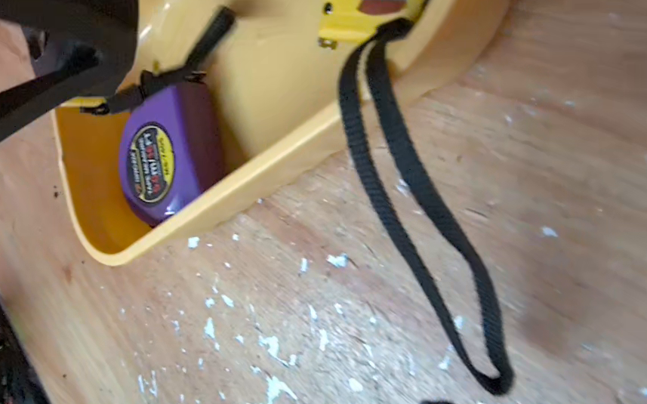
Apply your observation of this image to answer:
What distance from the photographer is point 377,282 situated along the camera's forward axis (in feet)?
0.77

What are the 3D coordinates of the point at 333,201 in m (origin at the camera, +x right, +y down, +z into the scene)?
(0.002, -0.001, 0.245)

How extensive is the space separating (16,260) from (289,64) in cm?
39.2

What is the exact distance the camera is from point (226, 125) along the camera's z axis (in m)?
0.28

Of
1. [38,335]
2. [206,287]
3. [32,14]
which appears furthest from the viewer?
[38,335]

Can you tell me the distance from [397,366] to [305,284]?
2.02 inches

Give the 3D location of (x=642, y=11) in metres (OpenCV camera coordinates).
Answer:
(0.090, -0.054, 0.181)

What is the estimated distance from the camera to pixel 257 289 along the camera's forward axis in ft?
0.90

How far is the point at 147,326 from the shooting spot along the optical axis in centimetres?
33.5

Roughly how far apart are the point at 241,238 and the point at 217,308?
0.145 feet

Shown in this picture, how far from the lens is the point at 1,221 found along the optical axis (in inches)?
19.67

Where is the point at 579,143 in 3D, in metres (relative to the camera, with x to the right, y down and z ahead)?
(0.077, -0.019, 0.192)

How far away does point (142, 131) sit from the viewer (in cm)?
27.2

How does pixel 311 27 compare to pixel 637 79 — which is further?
pixel 311 27

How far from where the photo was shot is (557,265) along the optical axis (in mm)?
198

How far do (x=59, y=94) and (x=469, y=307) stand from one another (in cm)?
16.9

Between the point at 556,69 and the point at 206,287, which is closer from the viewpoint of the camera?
the point at 556,69

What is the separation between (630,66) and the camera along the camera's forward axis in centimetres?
18.4

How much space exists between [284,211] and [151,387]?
16.4cm

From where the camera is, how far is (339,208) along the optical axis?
0.24 meters

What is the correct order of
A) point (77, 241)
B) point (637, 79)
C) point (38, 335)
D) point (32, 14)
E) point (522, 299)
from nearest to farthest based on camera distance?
point (32, 14) < point (637, 79) < point (522, 299) < point (77, 241) < point (38, 335)

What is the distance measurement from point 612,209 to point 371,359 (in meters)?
0.10

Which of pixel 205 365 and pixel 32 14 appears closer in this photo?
pixel 32 14
